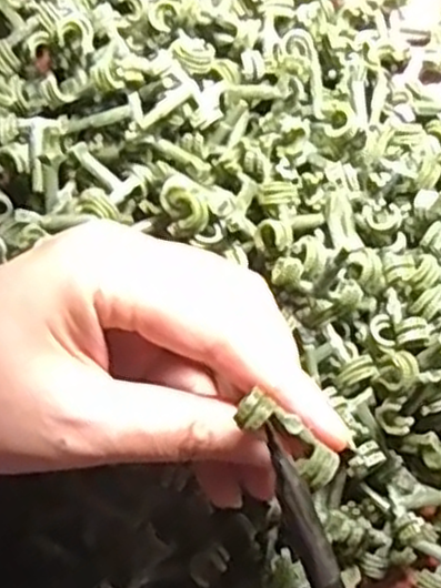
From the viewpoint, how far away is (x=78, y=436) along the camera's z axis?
0.221m

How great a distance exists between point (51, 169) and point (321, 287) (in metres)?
0.109

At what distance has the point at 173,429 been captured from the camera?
228 mm

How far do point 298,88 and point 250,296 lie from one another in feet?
0.368

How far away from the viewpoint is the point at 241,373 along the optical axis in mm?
227

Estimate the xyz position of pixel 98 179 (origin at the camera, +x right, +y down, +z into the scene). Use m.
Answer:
(-0.044, -0.042, 0.295)

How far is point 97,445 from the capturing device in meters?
0.223

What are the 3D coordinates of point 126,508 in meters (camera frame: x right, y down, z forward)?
(-0.032, 0.075, 0.289)

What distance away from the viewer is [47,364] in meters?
0.220

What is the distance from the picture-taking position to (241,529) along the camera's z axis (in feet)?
0.969

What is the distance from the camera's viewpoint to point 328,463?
8.78 inches

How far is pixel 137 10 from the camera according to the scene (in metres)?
0.332

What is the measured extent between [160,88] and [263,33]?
51 millimetres

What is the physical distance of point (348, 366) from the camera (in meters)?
0.285

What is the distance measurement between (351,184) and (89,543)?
0.164 m

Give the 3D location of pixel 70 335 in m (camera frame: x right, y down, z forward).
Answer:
(-0.040, 0.011, 0.223)
